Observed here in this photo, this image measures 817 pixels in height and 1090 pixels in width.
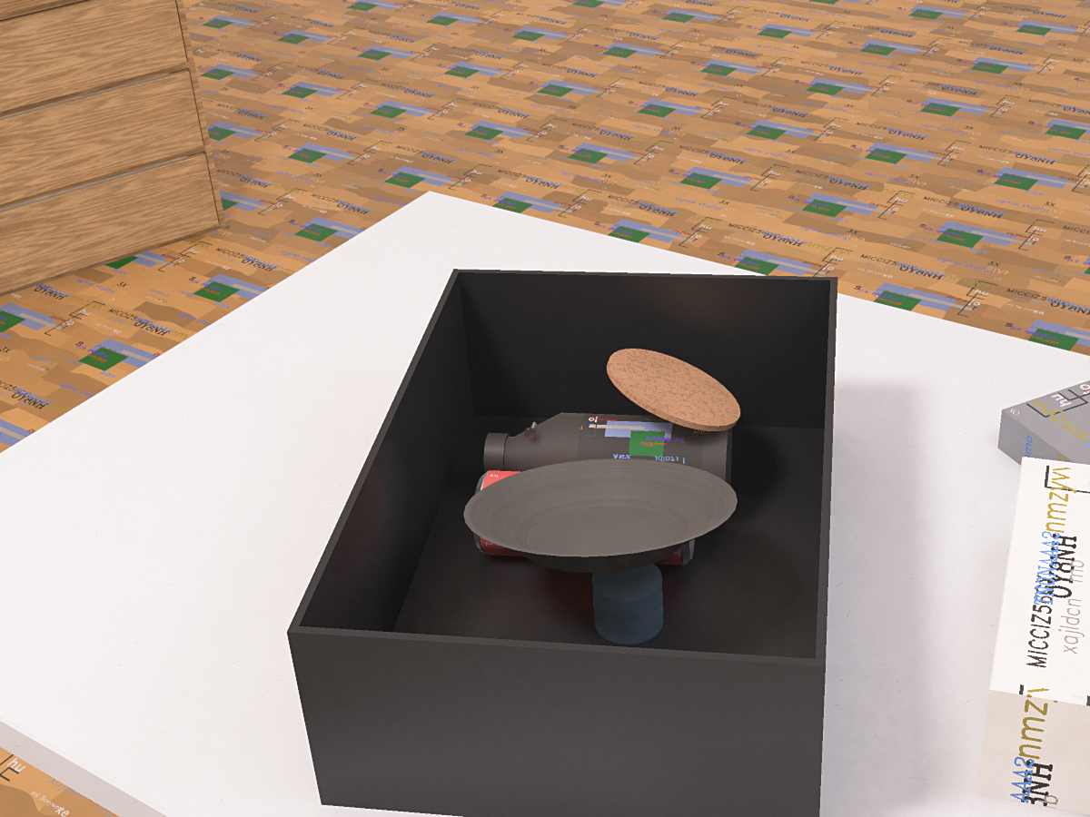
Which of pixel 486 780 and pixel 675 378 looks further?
pixel 675 378

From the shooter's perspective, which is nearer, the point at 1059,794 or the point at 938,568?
the point at 1059,794

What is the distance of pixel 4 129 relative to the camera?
259.7cm

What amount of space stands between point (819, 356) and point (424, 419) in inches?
10.78

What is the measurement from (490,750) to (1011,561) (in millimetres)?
300

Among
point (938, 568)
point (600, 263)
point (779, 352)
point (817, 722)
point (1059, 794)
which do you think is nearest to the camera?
point (817, 722)

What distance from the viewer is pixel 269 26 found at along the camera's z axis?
3844mm

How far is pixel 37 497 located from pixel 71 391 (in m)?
1.399

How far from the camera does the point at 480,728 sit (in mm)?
789

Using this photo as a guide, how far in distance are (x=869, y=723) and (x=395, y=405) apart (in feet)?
1.076

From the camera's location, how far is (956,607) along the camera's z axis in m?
0.940

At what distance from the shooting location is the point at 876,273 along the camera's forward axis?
8.514 ft

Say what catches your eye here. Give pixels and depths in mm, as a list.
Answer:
- cylinder (629, 605): 911 mm
- plate (600, 512): 949 mm

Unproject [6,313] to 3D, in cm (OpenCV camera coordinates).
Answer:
(-90.9, -16.0, 267.6)

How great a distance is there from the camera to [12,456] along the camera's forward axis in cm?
114.7

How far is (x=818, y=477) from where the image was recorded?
1.054 meters

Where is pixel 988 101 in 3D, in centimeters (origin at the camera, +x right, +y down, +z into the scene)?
(88.7, -61.5, 316.9)

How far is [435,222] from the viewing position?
56.20 inches
